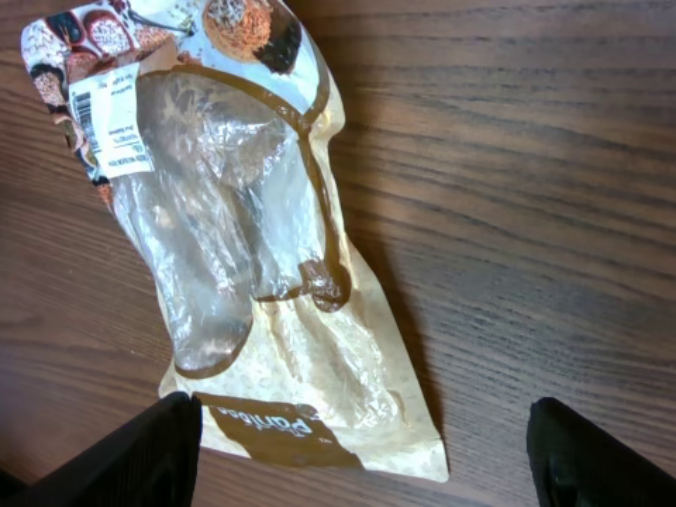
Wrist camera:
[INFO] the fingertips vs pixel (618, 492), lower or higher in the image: Higher
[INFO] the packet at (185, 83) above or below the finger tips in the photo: Above
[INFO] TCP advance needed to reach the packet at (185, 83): 8.7 cm
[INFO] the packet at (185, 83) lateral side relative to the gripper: Left
